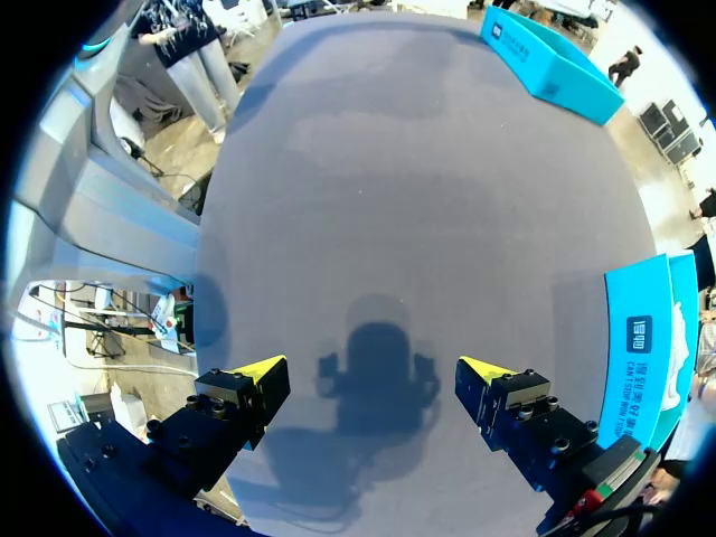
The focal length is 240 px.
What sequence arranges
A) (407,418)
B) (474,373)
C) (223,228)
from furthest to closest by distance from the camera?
1. (223,228)
2. (407,418)
3. (474,373)

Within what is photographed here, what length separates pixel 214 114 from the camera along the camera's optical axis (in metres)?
1.036

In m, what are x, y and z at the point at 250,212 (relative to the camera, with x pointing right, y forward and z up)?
(-0.171, 0.287, 0.087)

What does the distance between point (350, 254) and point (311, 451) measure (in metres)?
0.255

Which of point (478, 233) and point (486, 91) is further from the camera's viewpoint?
point (486, 91)

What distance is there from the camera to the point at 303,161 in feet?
0.973

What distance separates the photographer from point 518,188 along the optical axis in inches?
10.93

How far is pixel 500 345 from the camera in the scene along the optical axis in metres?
0.244

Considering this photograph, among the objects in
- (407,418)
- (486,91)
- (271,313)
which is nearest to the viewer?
(407,418)

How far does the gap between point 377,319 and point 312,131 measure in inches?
11.54

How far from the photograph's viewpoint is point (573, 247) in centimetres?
25.9

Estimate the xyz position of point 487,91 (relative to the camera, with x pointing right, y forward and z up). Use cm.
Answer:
(22.5, 31.9, 36.4)

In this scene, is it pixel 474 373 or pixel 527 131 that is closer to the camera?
pixel 474 373

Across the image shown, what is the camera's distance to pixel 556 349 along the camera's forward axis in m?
0.236

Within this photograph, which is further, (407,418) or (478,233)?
(478,233)

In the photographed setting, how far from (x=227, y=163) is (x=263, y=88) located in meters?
0.214

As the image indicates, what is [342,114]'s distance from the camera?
31.1 cm

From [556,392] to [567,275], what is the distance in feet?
0.549

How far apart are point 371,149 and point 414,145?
60mm

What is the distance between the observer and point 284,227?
0.280 meters

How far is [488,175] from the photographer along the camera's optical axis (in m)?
0.282

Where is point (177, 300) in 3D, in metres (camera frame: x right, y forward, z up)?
(-0.800, 0.710, -0.103)

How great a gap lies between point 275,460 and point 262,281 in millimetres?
248
